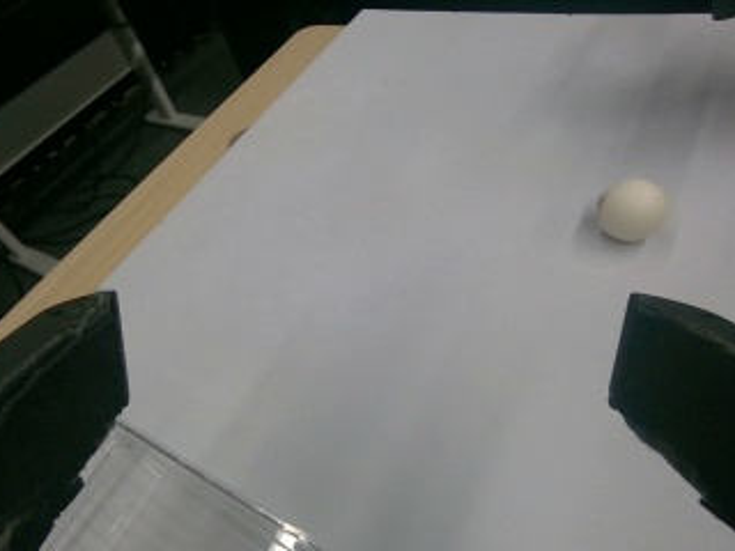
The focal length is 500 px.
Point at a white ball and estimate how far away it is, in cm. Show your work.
Pixel: (632, 203)
Opposite edges: (632, 180), (632, 239)
Span in the image = 239 - 180 = 59 px
True span ≈ 3.8 cm
Distance from the camera = focal length * true span / span in the image = 500 * 3.8 / 59 = 32.2 cm
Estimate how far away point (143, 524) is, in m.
0.292
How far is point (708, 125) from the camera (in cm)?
38.1
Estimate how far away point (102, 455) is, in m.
0.326
